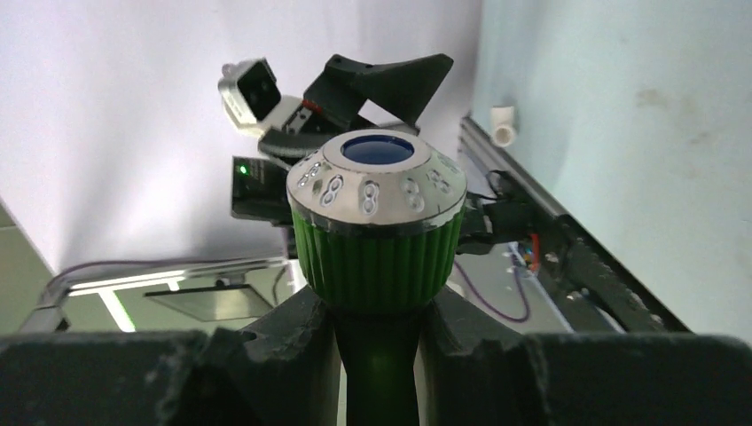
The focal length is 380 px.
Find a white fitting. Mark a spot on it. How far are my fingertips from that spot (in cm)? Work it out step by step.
Where the fingertips would meet: at (377, 259), depth ≈ 14.9 cm
White fitting: at (502, 113), depth ≈ 60.9 cm
Forward = object depth − fingertip depth = 60.9 − 14.9 = 46.0 cm
Right of the fingertips ≈ 19.8 cm
Down from the fingertips ≈ -17.9 cm
Total distance = √(forward² + right² + down²) = √(46.0² + 19.8² + (-17.9)²) = 53.2 cm
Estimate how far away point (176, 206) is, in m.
0.808
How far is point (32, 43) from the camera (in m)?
0.603
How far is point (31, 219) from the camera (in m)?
0.767
